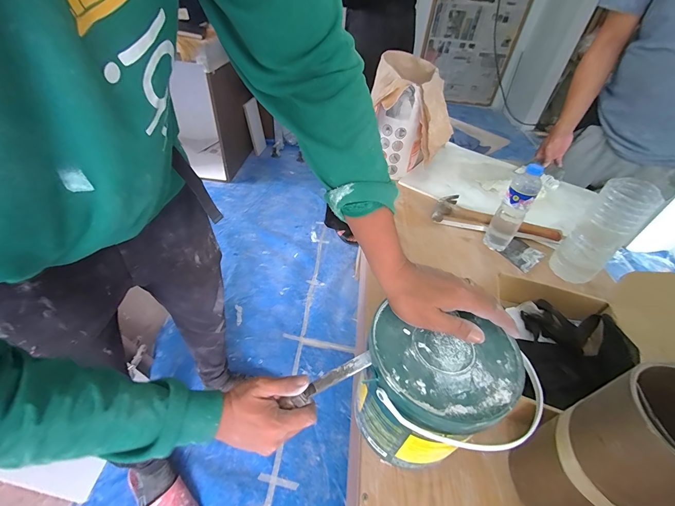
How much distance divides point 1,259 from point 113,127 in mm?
133

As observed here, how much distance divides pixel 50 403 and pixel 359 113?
0.412 meters

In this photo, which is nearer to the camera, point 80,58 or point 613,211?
point 80,58

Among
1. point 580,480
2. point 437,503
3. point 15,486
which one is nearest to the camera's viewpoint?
point 580,480

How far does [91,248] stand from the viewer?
36.2 centimetres

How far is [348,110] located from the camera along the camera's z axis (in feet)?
1.038

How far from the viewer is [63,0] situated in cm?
16.4

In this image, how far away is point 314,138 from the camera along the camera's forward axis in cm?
32.7

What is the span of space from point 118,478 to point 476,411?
3.516 ft

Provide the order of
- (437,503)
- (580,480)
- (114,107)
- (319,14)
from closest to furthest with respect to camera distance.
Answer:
(114,107) → (319,14) → (580,480) → (437,503)

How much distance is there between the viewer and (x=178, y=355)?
3.947 feet

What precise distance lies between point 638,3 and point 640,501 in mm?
1157

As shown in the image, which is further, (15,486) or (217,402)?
(15,486)

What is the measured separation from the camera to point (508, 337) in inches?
14.40

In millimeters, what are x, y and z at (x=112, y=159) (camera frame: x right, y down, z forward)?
(-181, -75, 247)

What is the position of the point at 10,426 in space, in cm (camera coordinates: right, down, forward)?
(-28.1, 14.9, 26.4)

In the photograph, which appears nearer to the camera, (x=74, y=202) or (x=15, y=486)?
(x=74, y=202)

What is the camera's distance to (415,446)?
0.366 m

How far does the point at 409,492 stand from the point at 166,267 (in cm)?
55.6

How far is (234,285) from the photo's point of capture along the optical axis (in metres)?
1.413

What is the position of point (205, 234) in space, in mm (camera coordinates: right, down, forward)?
(-281, -39, 655)

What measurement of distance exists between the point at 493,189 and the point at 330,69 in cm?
82.2

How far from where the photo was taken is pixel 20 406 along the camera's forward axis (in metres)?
0.273
